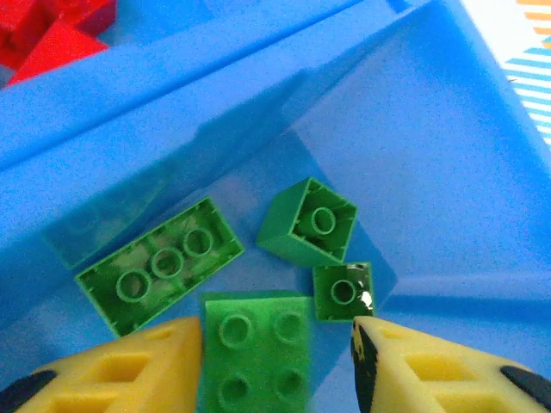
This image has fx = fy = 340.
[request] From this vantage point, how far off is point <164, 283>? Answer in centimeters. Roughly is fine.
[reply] Looks like 14 centimeters.
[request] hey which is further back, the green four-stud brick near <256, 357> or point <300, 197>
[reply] Point <300, 197> is the farther one.
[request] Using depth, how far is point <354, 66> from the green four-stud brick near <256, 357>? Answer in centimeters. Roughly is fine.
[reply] Somewhere around 12 centimeters.
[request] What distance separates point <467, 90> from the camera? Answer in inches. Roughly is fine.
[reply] Somewhere near 5 inches.
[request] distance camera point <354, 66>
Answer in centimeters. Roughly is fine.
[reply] 14 centimeters, roughly.
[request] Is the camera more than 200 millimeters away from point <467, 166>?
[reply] no
